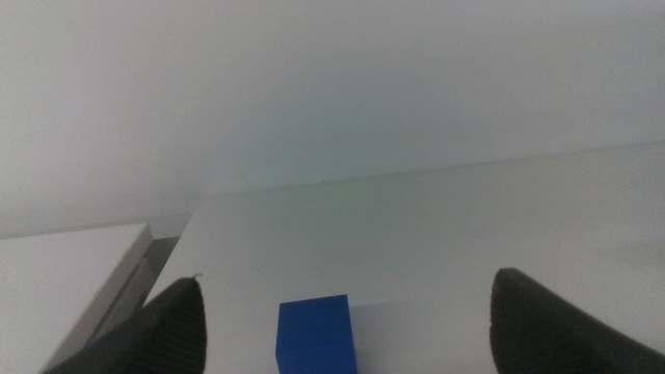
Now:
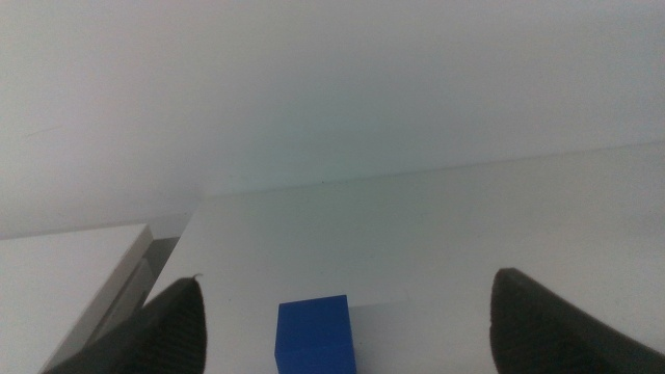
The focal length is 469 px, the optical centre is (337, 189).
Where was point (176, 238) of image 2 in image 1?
[176, 238]
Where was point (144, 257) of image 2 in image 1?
[144, 256]
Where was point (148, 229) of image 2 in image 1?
[148, 228]
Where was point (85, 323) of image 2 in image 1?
[85, 323]
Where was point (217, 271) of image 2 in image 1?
[217, 271]
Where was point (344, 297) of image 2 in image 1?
[345, 297]
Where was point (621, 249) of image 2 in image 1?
[621, 250]
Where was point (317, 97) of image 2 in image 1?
[317, 97]
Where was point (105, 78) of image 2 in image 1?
[106, 78]
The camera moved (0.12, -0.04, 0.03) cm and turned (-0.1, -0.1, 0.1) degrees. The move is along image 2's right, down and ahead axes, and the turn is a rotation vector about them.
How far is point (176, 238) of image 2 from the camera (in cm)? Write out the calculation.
Match in image 1: (176, 238)
Lens distortion: small
Corrected for the turn = (176, 238) rotated by (0.1, 0.1, -0.1) degrees = (177, 237)
Parallax in x = 177 − 176 = 1 px, too small to triangulate
Estimated depth ≈ 65.3 cm
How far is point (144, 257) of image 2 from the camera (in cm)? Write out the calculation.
Match in image 1: (144, 256)
Lens distortion: small
Corrected for the turn = (144, 256) rotated by (0.1, 0.1, -0.1) degrees = (145, 255)
Parallax in y = 255 − 257 = -2 px, too small to triangulate
Estimated depth ≈ 59.4 cm
